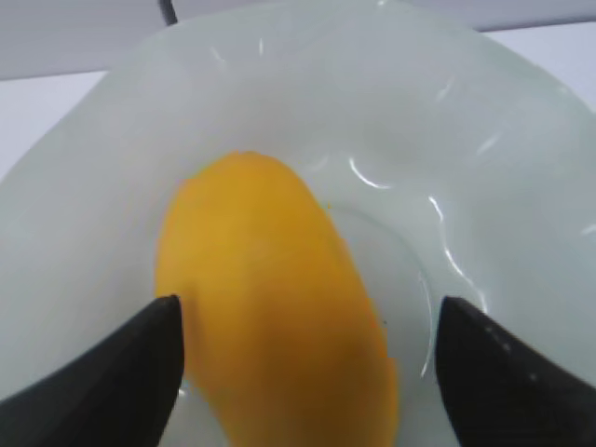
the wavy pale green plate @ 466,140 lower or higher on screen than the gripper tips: higher
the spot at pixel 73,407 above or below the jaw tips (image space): below
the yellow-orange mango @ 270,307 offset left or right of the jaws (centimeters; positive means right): -1.0
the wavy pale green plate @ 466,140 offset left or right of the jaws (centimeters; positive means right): 5.7
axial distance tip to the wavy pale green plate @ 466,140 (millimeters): 64
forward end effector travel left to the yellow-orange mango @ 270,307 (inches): 0.3
